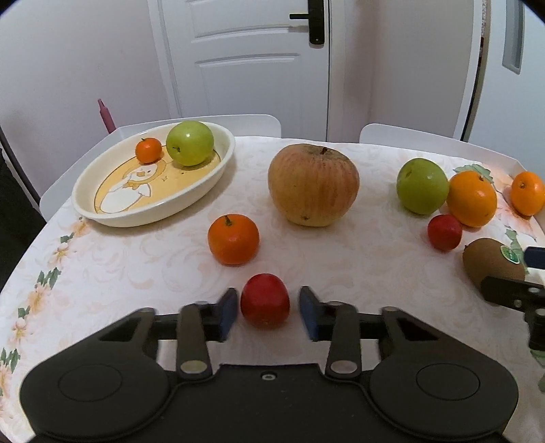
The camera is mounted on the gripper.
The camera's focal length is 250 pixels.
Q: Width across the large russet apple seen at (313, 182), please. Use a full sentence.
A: Side to side, the width of the large russet apple seen at (313, 182) is about 6.9 centimetres.
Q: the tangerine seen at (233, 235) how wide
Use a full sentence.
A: Width-wise, the tangerine seen at (233, 235) comes in at 3.7 centimetres.
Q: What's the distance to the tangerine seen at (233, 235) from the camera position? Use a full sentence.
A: The tangerine seen at (233, 235) sits 17.5 centimetres from the camera.
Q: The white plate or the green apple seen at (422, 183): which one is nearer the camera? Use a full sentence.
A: Of the white plate and the green apple seen at (422, 183), the shallower in depth is the green apple.
